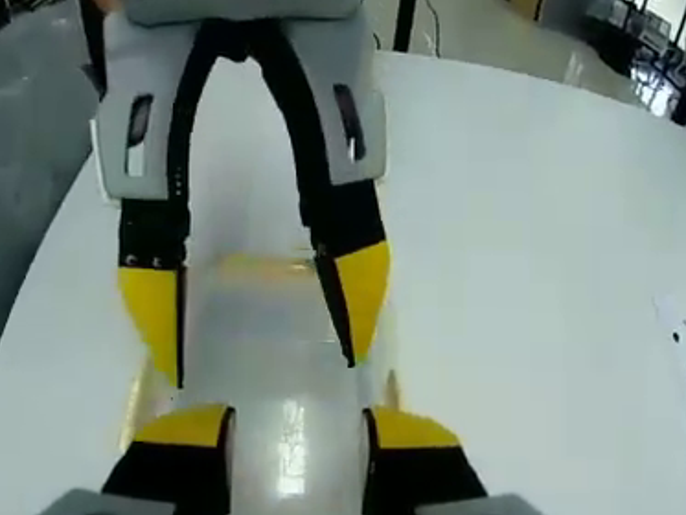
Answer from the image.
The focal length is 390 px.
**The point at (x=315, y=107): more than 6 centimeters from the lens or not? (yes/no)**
Yes

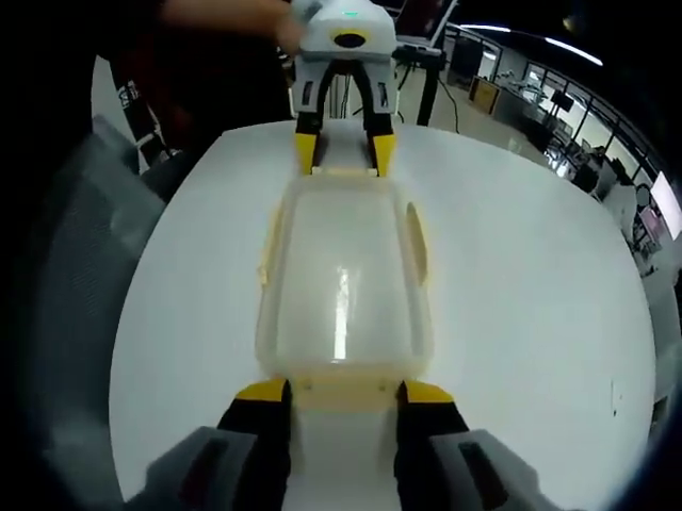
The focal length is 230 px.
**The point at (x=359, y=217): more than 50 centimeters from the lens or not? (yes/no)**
No

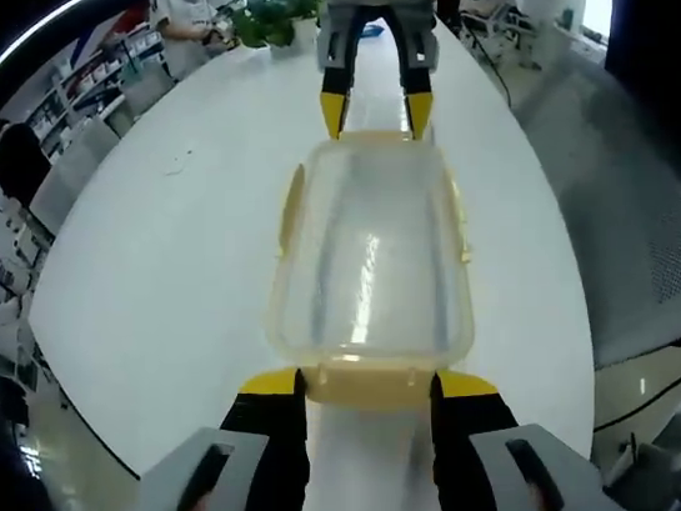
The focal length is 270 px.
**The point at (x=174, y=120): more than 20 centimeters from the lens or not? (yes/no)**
Yes

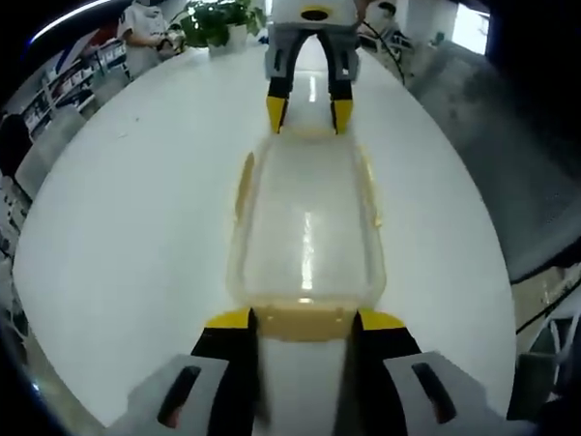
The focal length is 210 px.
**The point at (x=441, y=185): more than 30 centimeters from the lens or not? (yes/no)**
No

